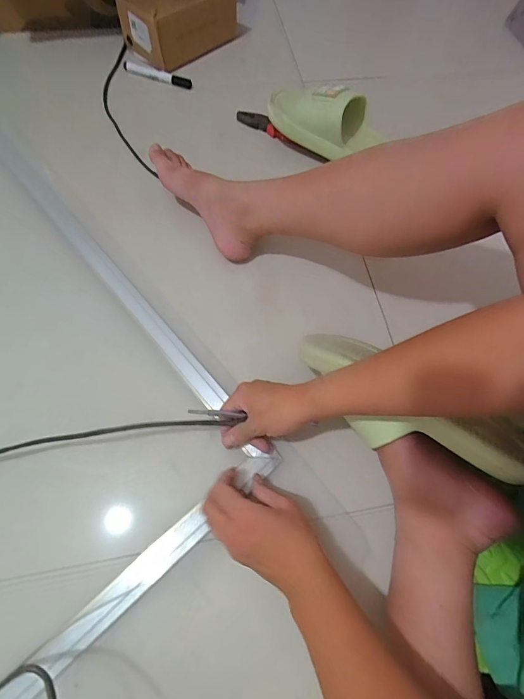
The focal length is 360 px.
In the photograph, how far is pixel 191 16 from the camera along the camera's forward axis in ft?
2.34

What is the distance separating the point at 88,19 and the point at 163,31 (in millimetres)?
238

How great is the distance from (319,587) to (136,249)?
49.6 centimetres

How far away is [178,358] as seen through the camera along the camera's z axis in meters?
0.47

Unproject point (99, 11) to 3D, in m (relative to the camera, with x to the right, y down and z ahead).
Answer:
(-0.357, -0.744, 0.791)

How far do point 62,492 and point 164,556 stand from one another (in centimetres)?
14.3

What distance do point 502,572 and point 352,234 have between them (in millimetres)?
410

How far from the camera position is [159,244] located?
0.56m

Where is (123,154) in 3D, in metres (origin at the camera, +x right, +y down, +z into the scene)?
(-0.247, -0.347, 0.638)

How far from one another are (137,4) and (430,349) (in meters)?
0.87

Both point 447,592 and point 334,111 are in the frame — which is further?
point 334,111

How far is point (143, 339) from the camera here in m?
0.49

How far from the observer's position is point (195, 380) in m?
0.47

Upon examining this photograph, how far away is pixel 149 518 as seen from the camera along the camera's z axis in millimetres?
407

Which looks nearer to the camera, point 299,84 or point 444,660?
point 444,660

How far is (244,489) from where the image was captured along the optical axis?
16.28 inches

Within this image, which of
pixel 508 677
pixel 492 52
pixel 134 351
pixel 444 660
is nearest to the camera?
pixel 444 660

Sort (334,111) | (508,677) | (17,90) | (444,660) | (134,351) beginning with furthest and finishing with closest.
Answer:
(17,90), (334,111), (134,351), (508,677), (444,660)

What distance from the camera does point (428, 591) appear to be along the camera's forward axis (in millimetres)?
332

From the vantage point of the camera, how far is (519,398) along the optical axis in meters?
0.28

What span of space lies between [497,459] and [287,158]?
0.60 meters

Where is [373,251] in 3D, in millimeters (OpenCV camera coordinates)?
(133, -117, 428)

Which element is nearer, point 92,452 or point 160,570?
point 160,570
